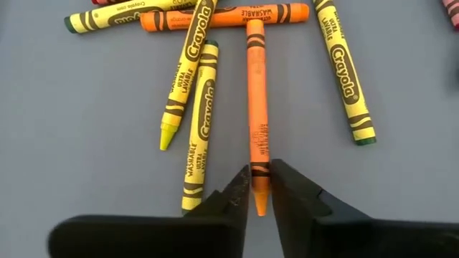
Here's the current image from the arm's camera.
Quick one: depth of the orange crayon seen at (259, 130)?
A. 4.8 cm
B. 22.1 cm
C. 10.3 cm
C.
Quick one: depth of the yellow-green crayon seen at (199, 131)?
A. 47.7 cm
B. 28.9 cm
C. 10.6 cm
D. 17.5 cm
C.
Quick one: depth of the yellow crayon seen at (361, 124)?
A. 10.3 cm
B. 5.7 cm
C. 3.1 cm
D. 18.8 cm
A.
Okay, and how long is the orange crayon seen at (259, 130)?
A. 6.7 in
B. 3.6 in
B.
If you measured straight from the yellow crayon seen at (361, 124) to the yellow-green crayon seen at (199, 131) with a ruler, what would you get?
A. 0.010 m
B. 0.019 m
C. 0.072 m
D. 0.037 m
C.
